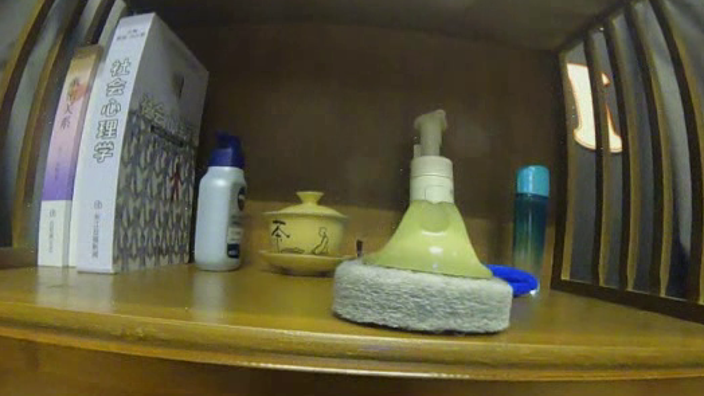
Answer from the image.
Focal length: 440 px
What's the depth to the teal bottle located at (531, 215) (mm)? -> about 408 mm
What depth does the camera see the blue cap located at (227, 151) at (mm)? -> about 375 mm
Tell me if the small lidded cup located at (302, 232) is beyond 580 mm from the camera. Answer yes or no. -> no
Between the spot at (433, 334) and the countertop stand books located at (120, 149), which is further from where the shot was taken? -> the countertop stand books located at (120, 149)
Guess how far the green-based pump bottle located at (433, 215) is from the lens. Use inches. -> about 7.1 in
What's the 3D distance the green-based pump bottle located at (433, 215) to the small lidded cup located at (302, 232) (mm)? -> about 199 mm
